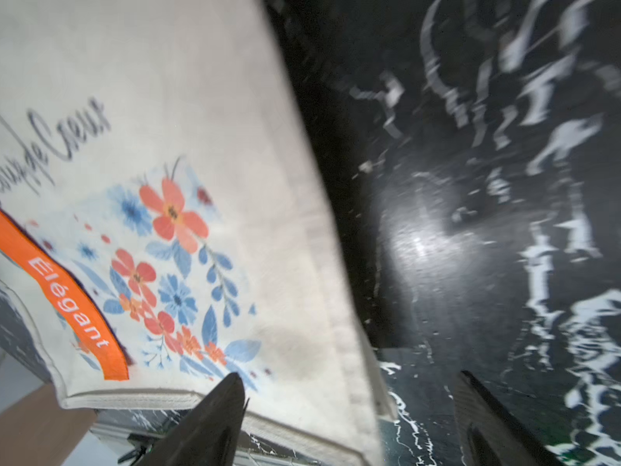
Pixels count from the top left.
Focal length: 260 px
(1) Should a centred tool travel towards or away from the left side of the frame to grab the cloth at x=152, y=170?
Solution: Towards.
(2) Was the camera aimed too far right to have the orange strap at x=66, y=296 centred?
Solution: Yes.
